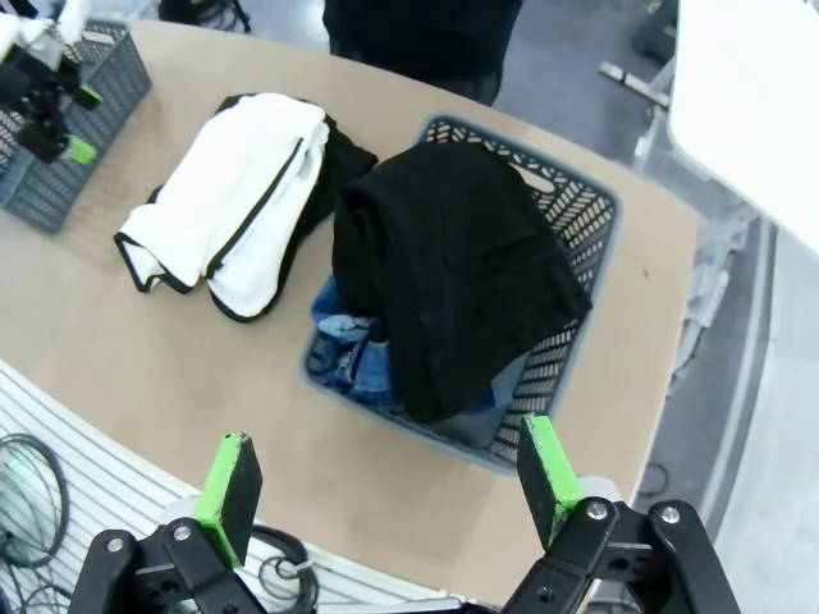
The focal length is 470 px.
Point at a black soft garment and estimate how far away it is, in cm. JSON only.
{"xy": [448, 252], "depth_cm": 36.8}
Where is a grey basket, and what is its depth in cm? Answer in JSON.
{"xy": [39, 191], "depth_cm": 44.8}
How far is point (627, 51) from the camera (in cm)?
177.9
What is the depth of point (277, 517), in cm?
47.4
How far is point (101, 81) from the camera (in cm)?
46.1
